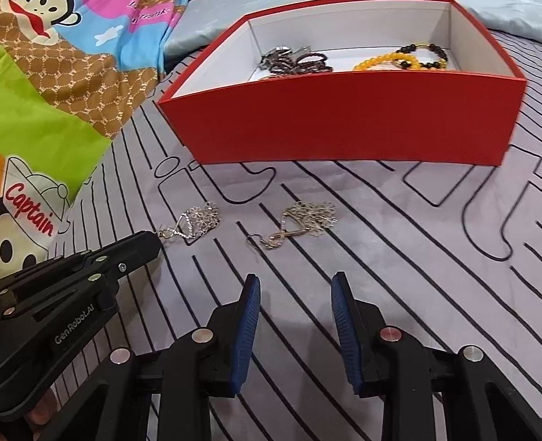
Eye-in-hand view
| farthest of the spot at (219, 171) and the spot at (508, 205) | spot at (219, 171) |
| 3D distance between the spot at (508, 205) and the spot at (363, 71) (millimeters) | 115 |
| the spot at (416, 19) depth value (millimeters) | 201 |
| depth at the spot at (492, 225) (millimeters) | 119 |
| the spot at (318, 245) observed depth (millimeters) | 152 |
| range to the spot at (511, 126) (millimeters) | 106 |
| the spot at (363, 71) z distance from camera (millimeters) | 115 |
